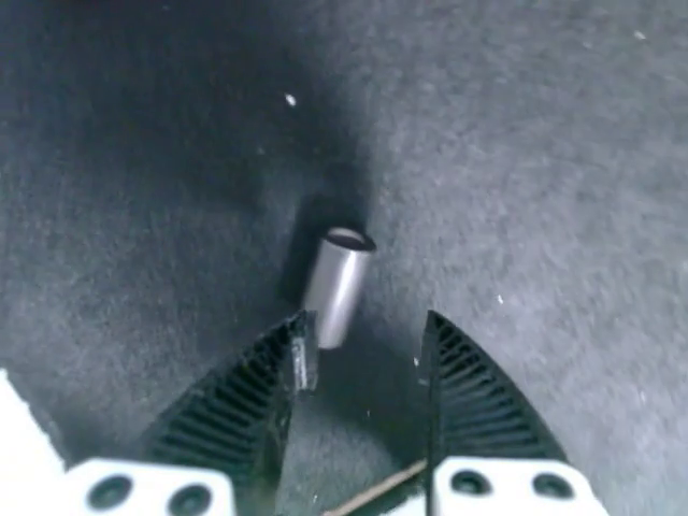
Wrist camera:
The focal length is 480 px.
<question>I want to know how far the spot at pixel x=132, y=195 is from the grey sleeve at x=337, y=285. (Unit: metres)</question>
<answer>about 0.07 metres</answer>
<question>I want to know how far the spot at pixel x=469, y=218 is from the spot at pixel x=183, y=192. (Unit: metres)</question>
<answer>about 0.09 metres</answer>
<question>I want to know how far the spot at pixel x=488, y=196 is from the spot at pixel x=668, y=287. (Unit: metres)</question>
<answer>about 0.07 metres</answer>
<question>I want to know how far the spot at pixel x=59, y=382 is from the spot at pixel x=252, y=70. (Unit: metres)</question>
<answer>about 0.14 metres</answer>
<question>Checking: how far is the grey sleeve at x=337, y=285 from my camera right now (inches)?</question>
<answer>about 6 inches</answer>
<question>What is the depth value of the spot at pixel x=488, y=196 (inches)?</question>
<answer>about 6 inches</answer>
